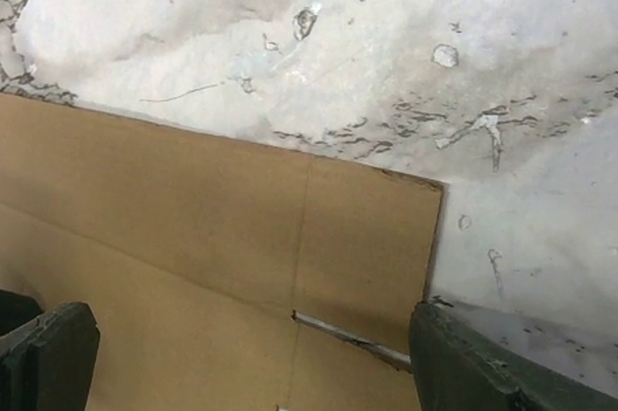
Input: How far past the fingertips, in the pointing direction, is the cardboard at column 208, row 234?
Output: 4.4 centimeters
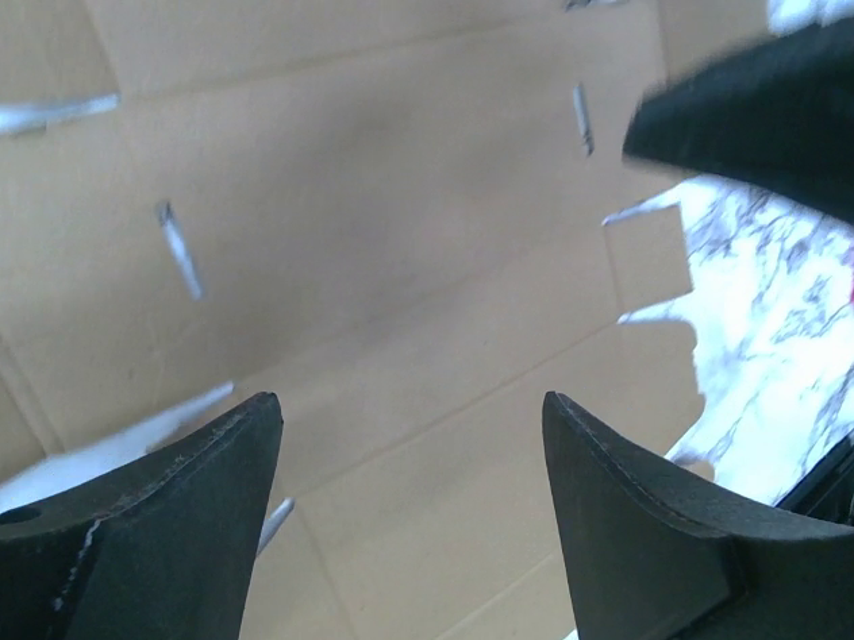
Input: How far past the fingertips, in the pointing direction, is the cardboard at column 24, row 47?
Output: 7.8 centimeters
